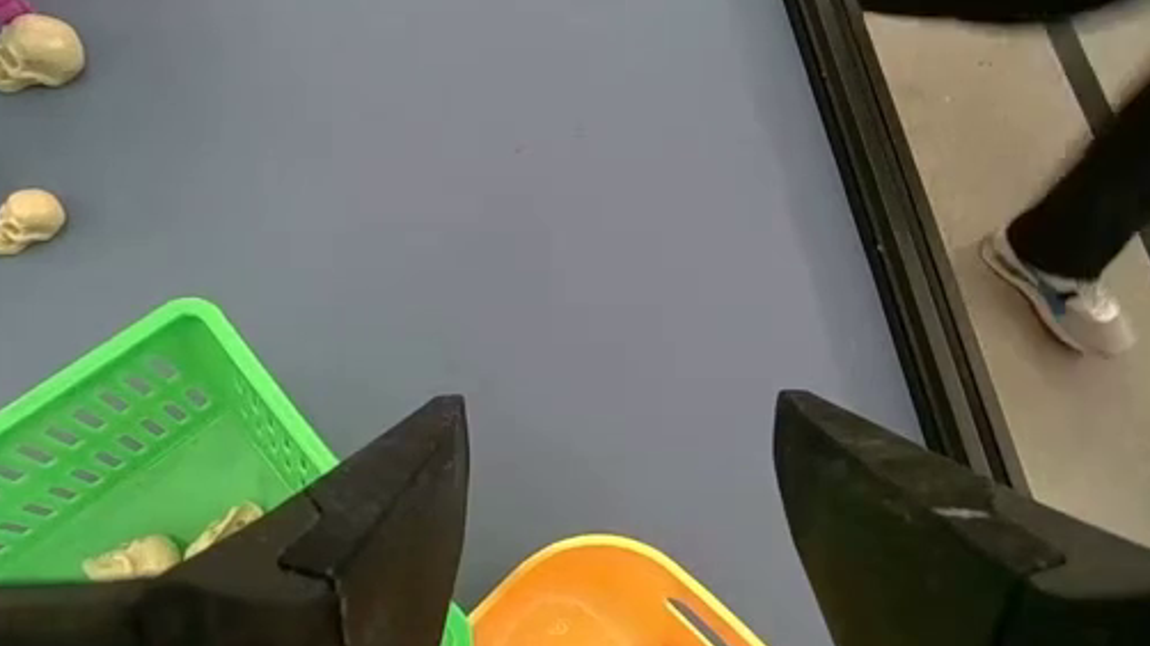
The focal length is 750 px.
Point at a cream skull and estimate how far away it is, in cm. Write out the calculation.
Pixel: (35, 53)
Endpoints: (20, 17), (29, 85)
Size in pixels = √((29 − 20)² + (85 − 17)²) = 69 px
Real size ≈ 2.1 cm
Depth = focal length × real size / size in pixels = 750 × 2.1 / 69 = 22.8 cm
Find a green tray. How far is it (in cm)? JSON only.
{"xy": [156, 436], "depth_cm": 21.2}
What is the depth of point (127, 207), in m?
0.245
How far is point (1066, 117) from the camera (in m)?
1.401
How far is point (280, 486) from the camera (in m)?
0.224
